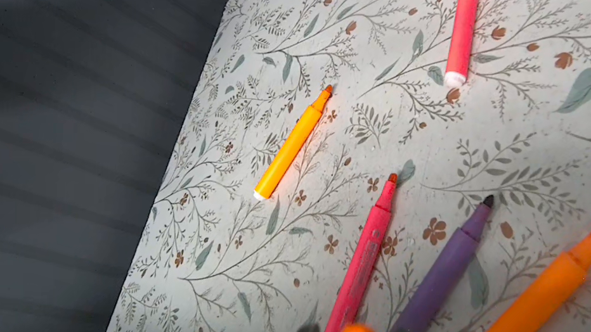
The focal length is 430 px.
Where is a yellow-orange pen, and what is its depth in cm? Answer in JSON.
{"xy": [308, 121], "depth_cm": 40.4}
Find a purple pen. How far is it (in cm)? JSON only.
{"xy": [448, 269], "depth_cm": 24.7}
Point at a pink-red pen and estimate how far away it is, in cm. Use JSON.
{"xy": [359, 274], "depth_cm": 28.8}
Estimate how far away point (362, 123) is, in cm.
36.7
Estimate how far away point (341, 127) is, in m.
0.385
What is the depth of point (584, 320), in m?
0.201
